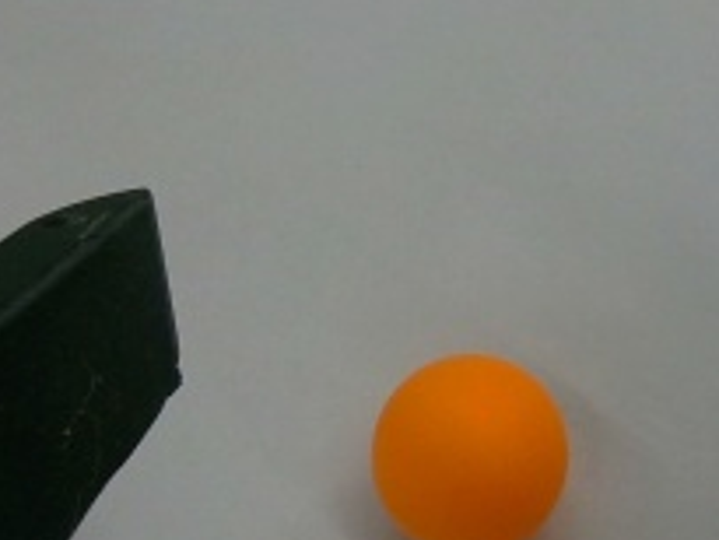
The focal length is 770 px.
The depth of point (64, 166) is 254 millimetres.
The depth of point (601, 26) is 265 millimetres.
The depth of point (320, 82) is 265 millimetres.
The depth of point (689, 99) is 236 millimetres.
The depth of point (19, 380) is 69 millimetres.
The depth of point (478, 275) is 206 millimetres.
